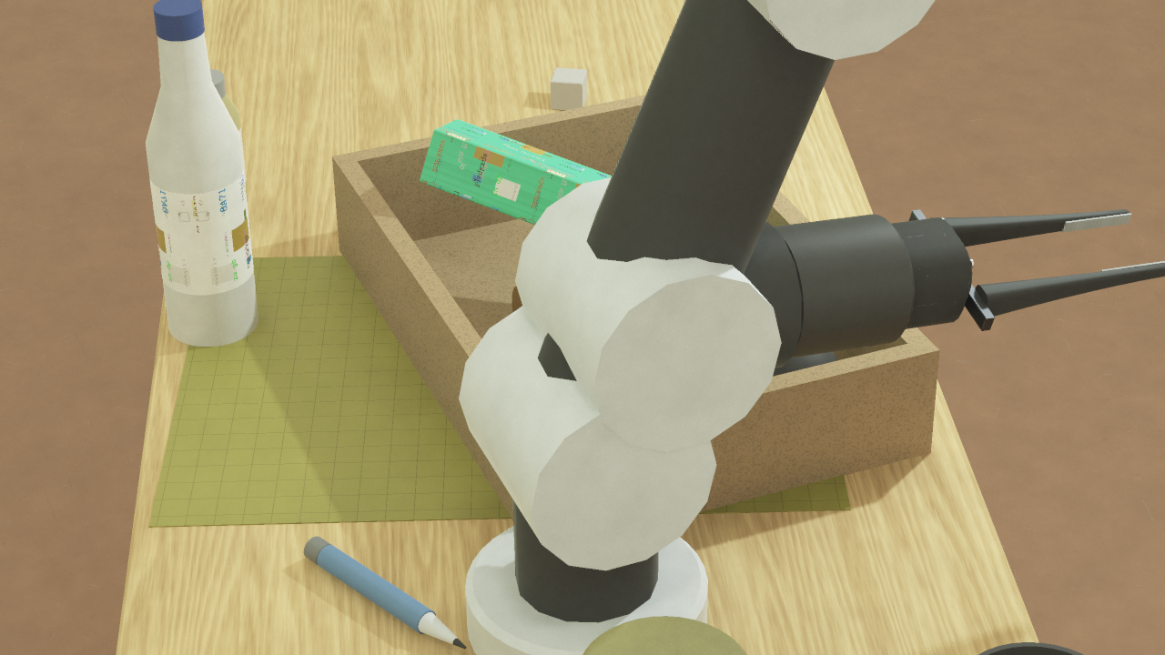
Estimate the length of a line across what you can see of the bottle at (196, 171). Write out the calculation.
Physical size ≈ 5.8 cm
Edges: (150, 177), (242, 167)
Apparent size = √((242 − 150)² + (177 − 167)²) = 93 px
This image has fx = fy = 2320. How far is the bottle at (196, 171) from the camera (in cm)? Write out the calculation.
Distance from the camera = focal length × physical size / apparent size = 2320 × 5.8 / 93 = 144.7 cm
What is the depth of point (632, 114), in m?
1.655
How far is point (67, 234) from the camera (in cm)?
310.0
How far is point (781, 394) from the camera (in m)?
1.346
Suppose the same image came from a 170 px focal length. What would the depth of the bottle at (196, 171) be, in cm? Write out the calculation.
Distance from the camera = focal length × physical size / apparent size = 170 × 5.8 / 93 = 10.6 cm
